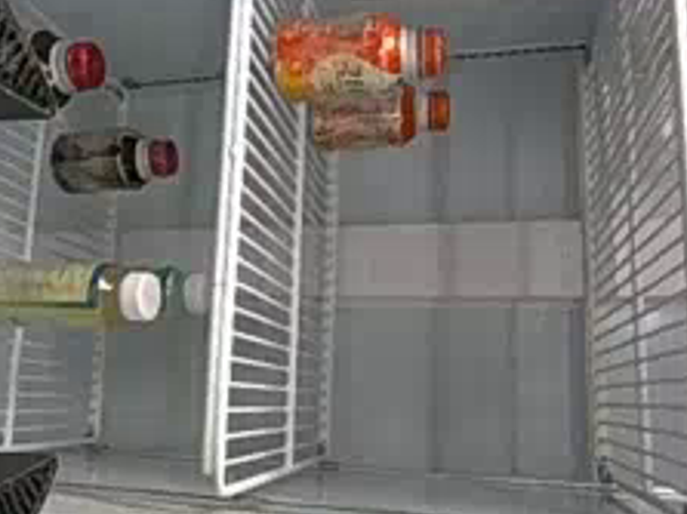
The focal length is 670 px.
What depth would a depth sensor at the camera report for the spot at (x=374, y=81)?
20.5 inches
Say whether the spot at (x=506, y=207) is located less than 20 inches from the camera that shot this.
No
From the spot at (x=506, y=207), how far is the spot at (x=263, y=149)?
13.4 inches
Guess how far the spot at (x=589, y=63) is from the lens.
29.7 inches
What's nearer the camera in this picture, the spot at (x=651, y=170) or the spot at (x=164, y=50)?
The spot at (x=651, y=170)
